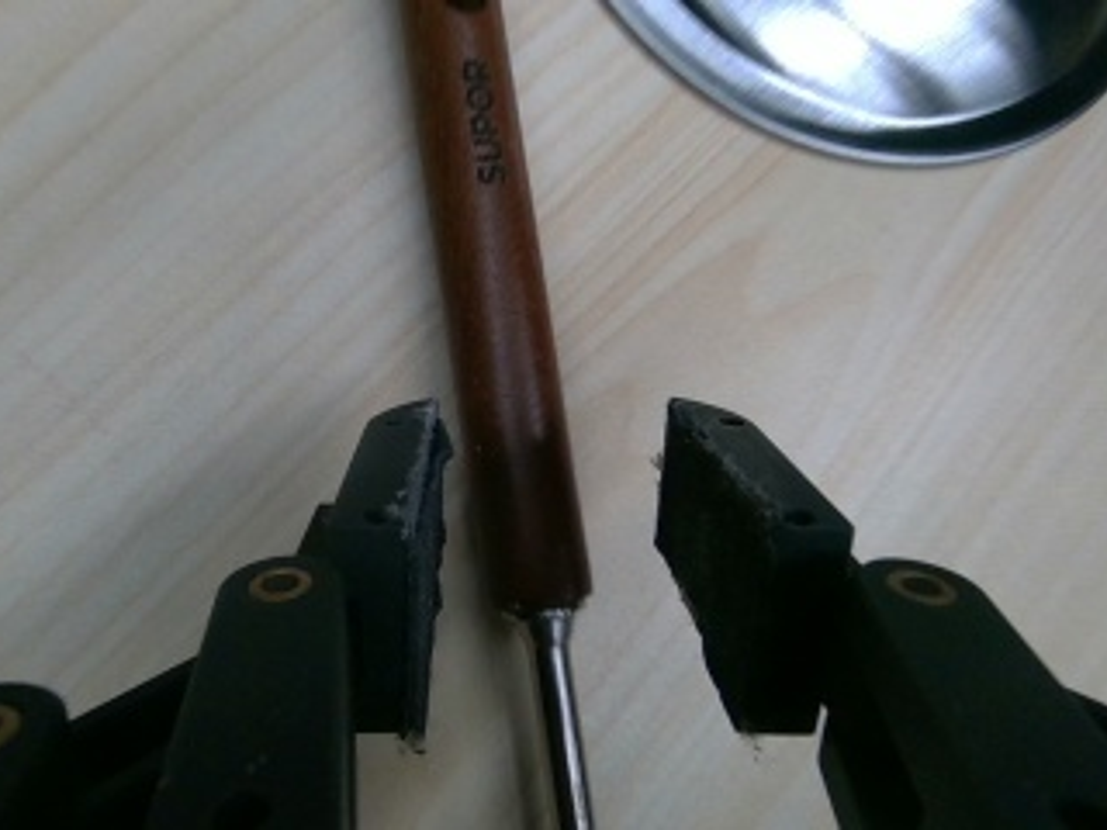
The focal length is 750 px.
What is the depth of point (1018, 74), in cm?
15.5
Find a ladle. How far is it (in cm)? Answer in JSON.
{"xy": [897, 81], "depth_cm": 15.1}
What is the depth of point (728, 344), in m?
0.143
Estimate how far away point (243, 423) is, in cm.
12.8
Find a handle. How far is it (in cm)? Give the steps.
Position in the image: (479, 198)
Edge pixels: (446, 310), (546, 295)
Apparent size = sqrt((546 - 446)^2 + (310 - 295)^2) = 101 px
Real size: about 1.7 cm
Distance = focal length * real size / apparent size = 750 * 1.7 / 101 = 12.6 cm
